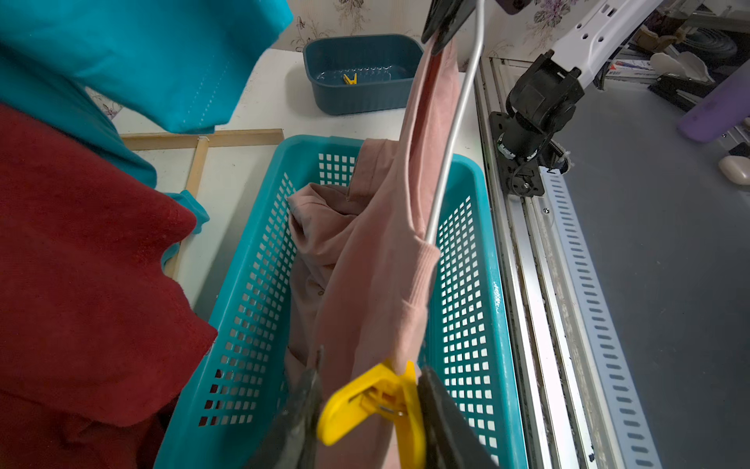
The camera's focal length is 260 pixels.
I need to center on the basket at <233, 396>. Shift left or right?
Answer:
Left
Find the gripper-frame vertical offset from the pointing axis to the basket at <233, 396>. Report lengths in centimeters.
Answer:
15.0 centimeters down
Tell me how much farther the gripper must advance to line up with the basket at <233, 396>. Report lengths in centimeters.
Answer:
About 9.0 centimeters
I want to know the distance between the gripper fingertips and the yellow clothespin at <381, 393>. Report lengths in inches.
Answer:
About 0.3 inches
